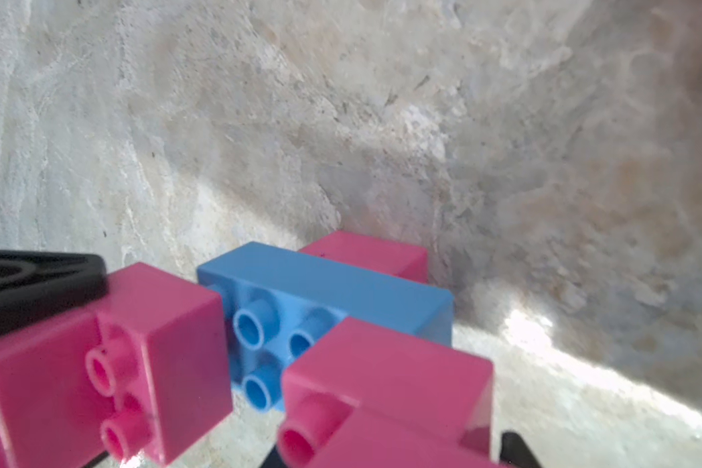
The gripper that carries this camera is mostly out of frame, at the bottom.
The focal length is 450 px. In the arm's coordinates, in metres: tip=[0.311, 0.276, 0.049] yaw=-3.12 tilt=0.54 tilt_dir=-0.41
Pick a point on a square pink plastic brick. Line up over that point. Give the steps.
Square pink plastic brick: pixel (381, 255)
Where the gripper would land: (475, 364)
Offset right in the picture ≈ -0.025 m
Offset up in the picture ≈ 0.028 m
Picture right, in the arm's axes = (cos(yaw), sin(yaw)) = (cos(-3.12), sin(-3.12)) = (-1.000, -0.022)
Picture up, in the arm's axes = (-sin(yaw), cos(yaw)) = (0.022, -1.000)
Move = offset right · picture right + offset up · picture up = -0.025 · (-1.000, -0.022) + 0.028 · (0.022, -1.000) = (0.026, -0.027) m
Goal = tip + move = (0.311, 0.276) + (0.026, -0.027) = (0.337, 0.249) m
Length of the move = √(0.026² + (-0.027)²) = 0.037 m
Already lined up (within 0.02 m)? 0.037 ≥ 0.02, so no
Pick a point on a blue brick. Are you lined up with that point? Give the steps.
Blue brick: pixel (292, 294)
Where the gripper would land: (475, 364)
Offset right in the picture ≈ -0.026 m
Offset up in the picture ≈ 0.031 m
Picture right, in the arm's axes = (cos(yaw), sin(yaw)) = (cos(-3.12), sin(-3.12)) = (-1.000, -0.022)
Picture up, in the arm's axes = (-sin(yaw), cos(yaw)) = (0.022, -1.000)
Move = offset right · picture right + offset up · picture up = -0.026 · (-1.000, -0.022) + 0.031 · (0.022, -1.000) = (0.027, -0.030) m
Goal = tip + move = (0.311, 0.276) + (0.027, -0.030) = (0.338, 0.246) m
Length of the move = √(0.027² + (-0.030)²) = 0.040 m
Lined up (within 0.02 m)? 0.040 ≥ 0.02, so no
